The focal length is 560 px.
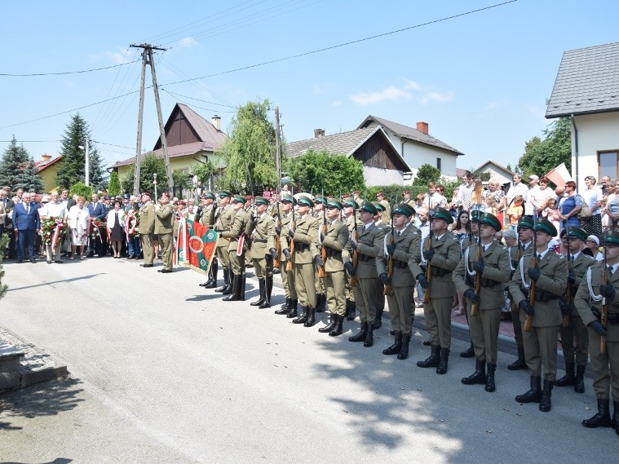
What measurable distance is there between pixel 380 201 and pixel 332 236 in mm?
3937

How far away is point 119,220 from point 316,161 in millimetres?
13690

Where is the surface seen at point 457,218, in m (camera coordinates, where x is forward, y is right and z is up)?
(10.28, 2.72, 0.25)

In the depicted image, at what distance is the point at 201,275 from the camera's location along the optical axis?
13682 mm

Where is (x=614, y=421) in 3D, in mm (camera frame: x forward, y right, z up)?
(5115, 2783, -1726)

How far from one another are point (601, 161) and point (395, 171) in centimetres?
2484

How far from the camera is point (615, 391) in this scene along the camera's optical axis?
5178 millimetres

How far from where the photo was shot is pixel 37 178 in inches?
1868

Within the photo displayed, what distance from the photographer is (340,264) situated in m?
8.45

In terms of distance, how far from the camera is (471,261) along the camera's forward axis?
6531 millimetres

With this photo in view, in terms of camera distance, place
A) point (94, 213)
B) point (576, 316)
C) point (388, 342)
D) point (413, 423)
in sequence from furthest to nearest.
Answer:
point (94, 213), point (388, 342), point (576, 316), point (413, 423)

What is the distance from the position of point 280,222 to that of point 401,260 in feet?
10.1

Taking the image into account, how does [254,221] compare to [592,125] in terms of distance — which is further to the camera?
[592,125]

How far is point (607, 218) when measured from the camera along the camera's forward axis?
1068 cm

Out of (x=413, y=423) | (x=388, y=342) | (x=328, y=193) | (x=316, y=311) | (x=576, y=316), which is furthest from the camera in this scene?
(x=328, y=193)

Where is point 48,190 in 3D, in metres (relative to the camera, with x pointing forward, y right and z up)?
(60.53, -28.23, 4.50)

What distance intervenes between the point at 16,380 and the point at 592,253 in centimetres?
688

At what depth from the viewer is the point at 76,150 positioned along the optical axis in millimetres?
54420

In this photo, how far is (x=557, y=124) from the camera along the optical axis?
47.9 metres

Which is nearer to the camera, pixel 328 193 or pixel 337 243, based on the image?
pixel 337 243

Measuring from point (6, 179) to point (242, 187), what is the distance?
2673 cm

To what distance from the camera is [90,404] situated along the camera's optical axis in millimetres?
5542
